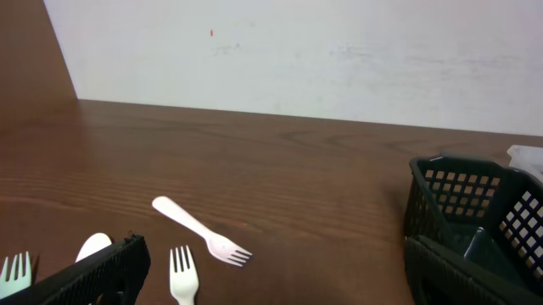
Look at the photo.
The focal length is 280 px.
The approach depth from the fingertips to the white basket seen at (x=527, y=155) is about 0.24m.
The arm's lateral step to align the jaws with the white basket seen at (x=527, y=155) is 0.32m to the right.
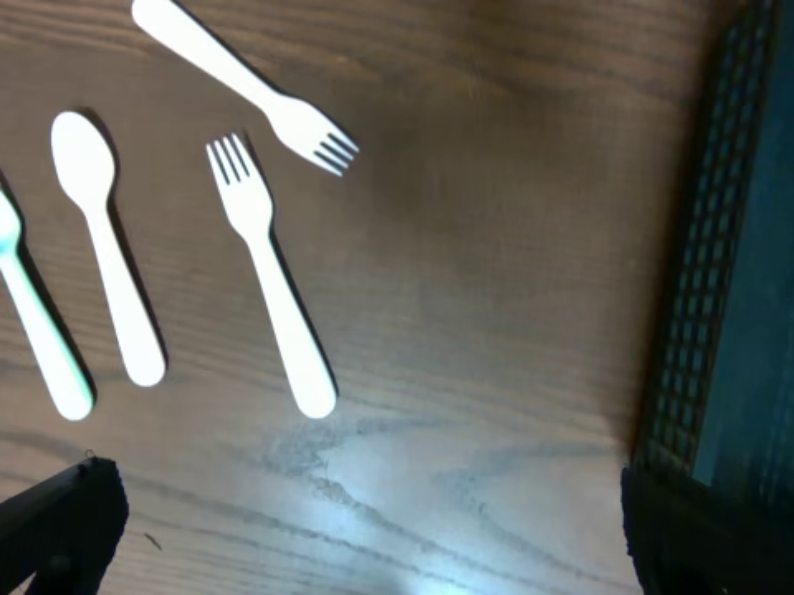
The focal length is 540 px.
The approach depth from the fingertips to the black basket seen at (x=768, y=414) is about 0.15m.
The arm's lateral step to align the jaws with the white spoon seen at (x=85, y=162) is 0.16m to the left.
